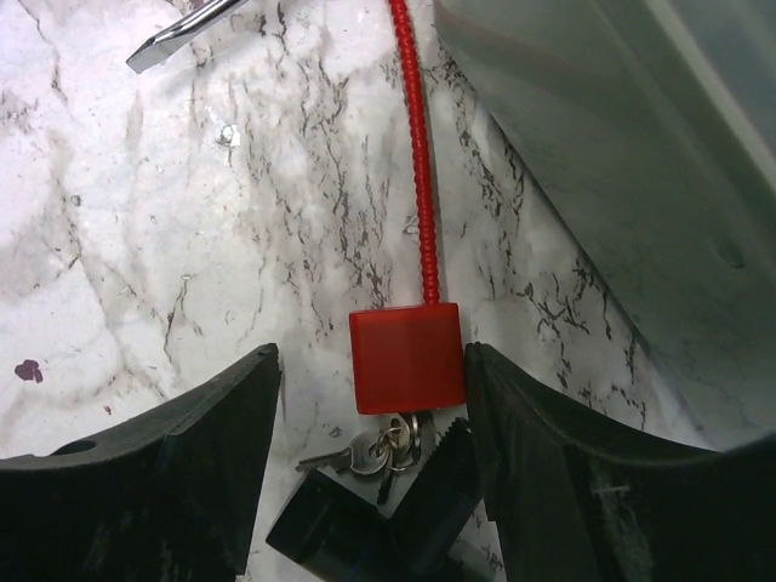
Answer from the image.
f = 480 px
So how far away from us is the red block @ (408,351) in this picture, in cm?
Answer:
14.1 centimetres.
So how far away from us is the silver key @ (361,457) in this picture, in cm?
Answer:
15.9 centimetres.
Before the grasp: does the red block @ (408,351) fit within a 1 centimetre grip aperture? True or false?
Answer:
False.
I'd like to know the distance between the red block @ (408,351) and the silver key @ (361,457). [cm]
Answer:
4.5 centimetres.
